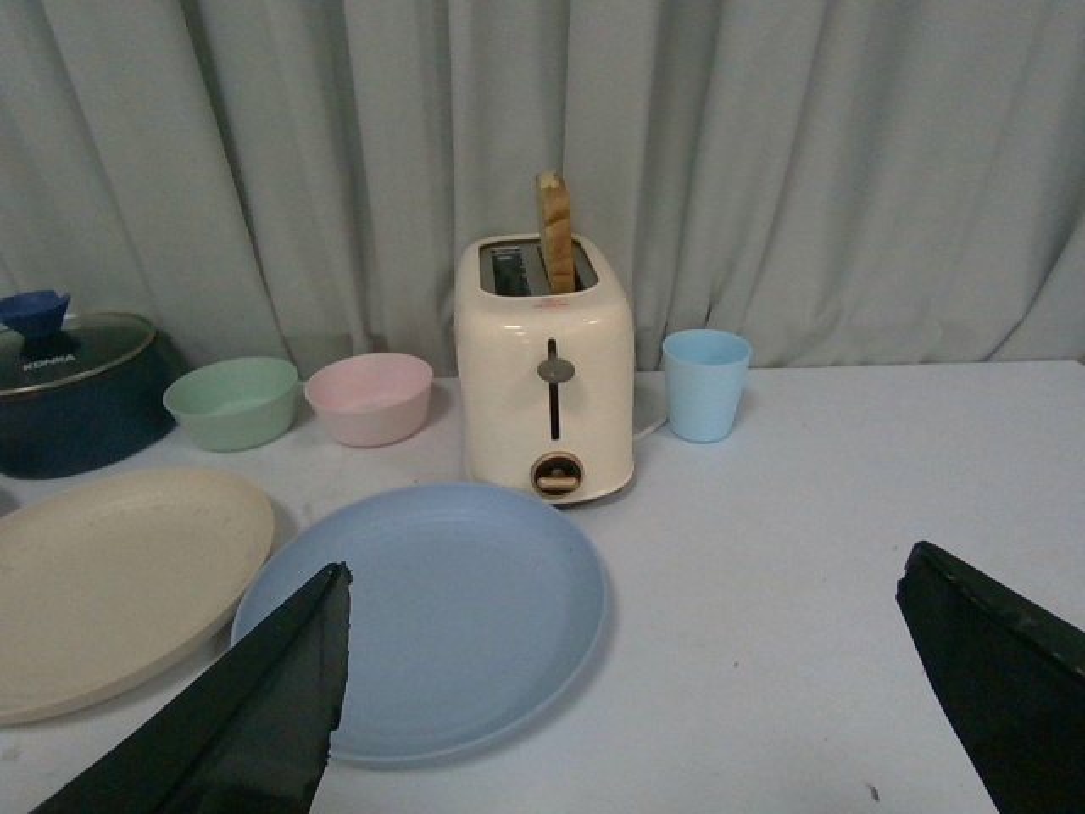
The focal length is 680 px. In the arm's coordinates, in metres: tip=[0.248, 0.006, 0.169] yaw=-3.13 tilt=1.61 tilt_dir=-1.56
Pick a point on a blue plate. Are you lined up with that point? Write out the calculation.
Blue plate: at (445, 616)
Going straight down, the gripper lands: below the image
Gap right in the image ≈ -0.080 m
Gap up in the image ≈ 0.244 m
Image right, in the arm's axes = (cos(yaw), sin(yaw)) = (cos(-3.13), sin(-3.13)) = (-1.000, -0.012)
Image up, in the arm's axes = (-sin(yaw), cos(yaw)) = (0.012, -1.000)
Move = gap right * image right + gap up * image up = -0.080 * (-1.000, -0.012) + 0.244 * (0.012, -1.000) = (0.083, -0.243) m
New position = tip + move = (0.248, 0.006) + (0.083, -0.243) = (0.331, -0.237) m
Distance to move = sqrt(0.083^2 + (-0.243)^2) = 0.257 m
Lined up (within 0.02 m)? 0.257 >= 0.02, so no
